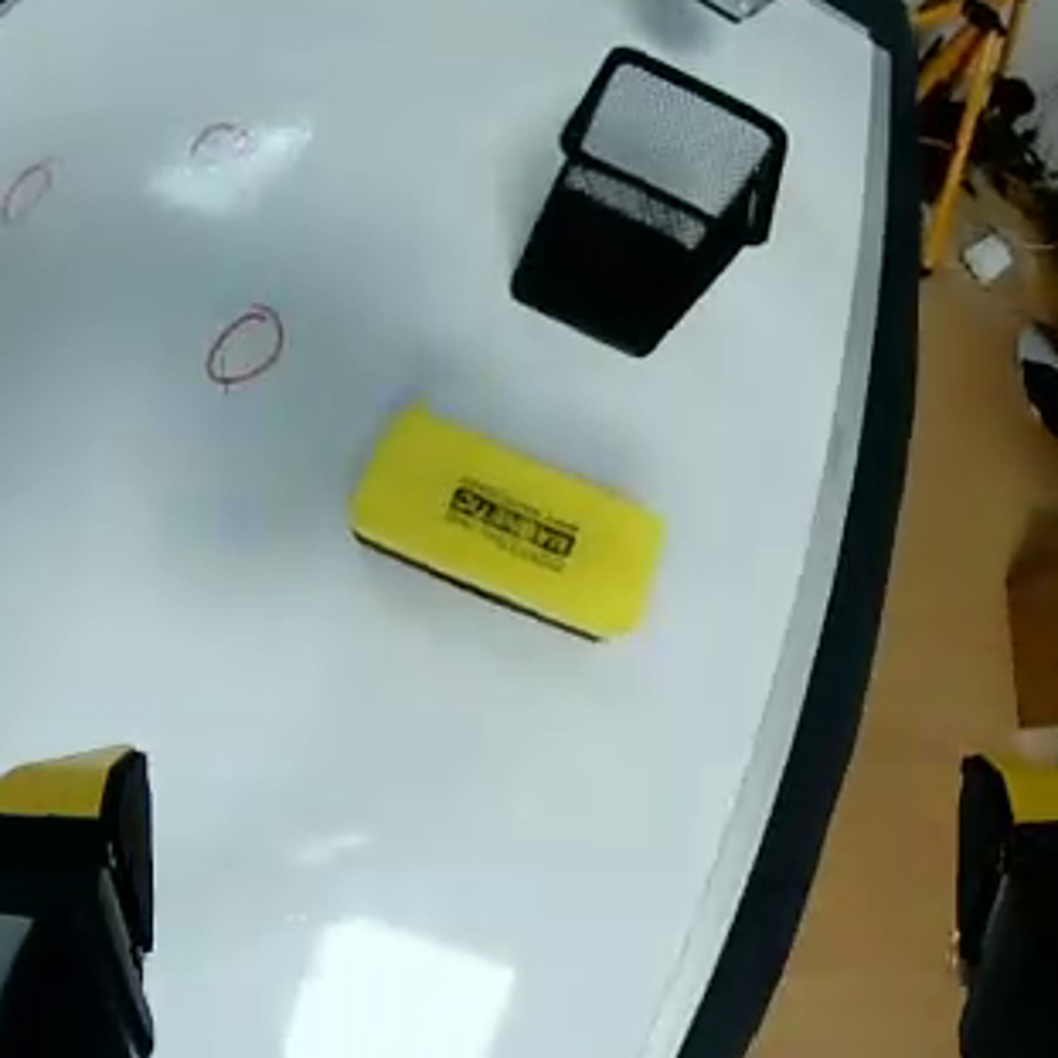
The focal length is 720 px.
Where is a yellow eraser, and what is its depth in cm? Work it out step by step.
Position in the image: (481, 515)
Endpoints: (370, 466), (648, 587)
Span in the image = √((648 − 370)² + (587 − 466)²) = 303 px
Physical span ≈ 10.9 cm
Distance from the camera = focal length × physical span / span in the image = 720 × 10.9 / 303 = 25.9 cm
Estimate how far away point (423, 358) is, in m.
0.29
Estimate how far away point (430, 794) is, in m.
0.23
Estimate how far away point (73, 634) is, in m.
0.21
